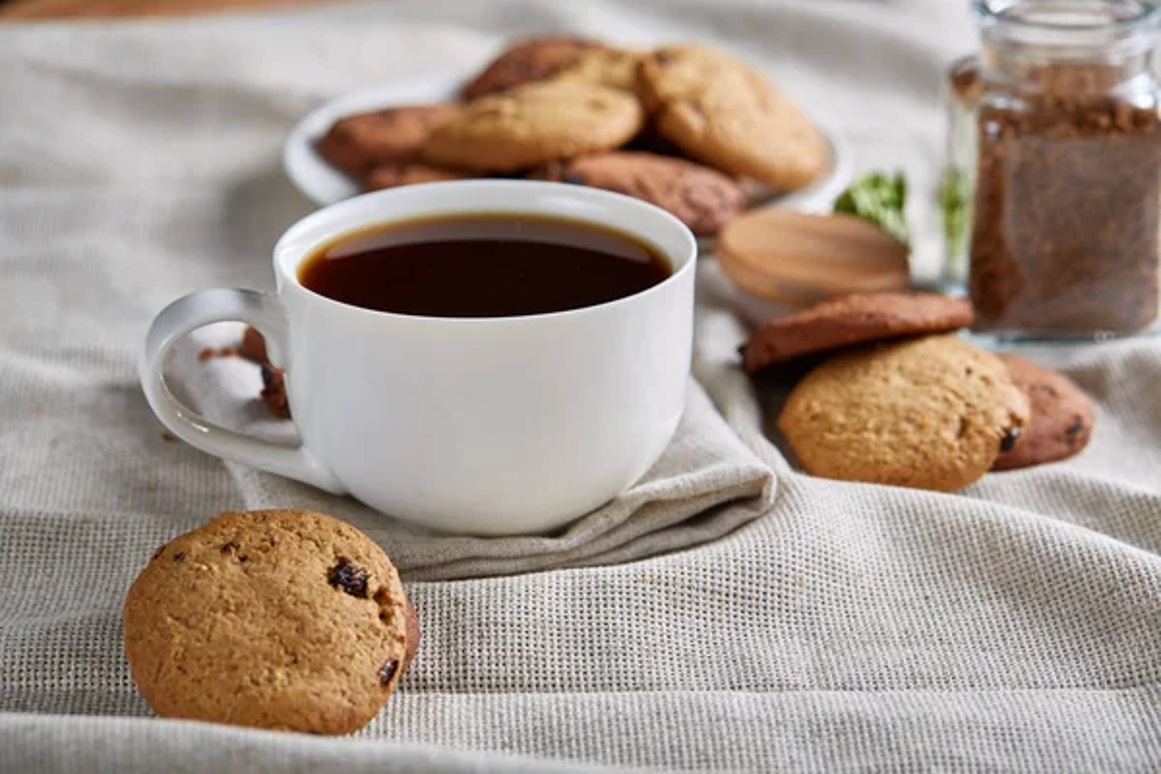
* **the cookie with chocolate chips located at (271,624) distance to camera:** 45.4 cm
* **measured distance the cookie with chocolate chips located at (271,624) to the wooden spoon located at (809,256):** 22.9 cm
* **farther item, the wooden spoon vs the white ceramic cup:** the wooden spoon
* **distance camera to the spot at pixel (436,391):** 48.3 cm
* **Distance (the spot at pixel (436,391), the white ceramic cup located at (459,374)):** 0.7 cm
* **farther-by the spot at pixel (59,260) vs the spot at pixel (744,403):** 9.7 cm
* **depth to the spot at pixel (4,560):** 51.4 cm
